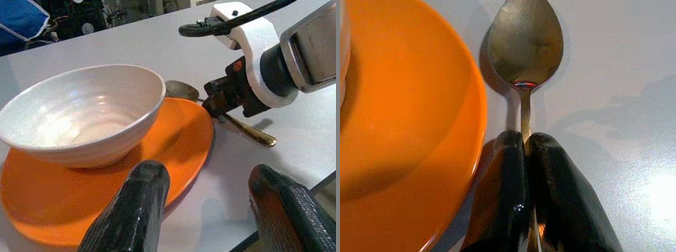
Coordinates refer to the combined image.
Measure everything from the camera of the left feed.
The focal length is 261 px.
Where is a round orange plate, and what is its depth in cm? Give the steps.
Pixel: (56, 198)
Edges: (4, 211), (212, 142)
Apparent span = sqrt((212 - 4)**2 + (211 - 142)**2) = 219 px
Physical span ~ 18.7 cm
Distance = focal length * physical span / apparent span = 261 * 18.7 / 219 = 22.3 cm
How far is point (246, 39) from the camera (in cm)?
21.9
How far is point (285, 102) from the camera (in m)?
0.237
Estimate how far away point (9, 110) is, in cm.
23.0
